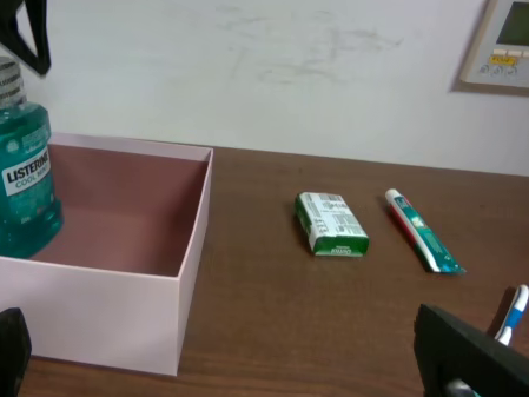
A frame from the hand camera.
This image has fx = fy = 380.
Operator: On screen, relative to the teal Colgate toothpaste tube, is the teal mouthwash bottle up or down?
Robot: up
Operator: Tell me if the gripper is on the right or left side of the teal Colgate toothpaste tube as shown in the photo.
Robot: left
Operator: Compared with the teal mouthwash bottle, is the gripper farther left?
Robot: no
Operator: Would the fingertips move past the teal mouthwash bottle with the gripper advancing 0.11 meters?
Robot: no
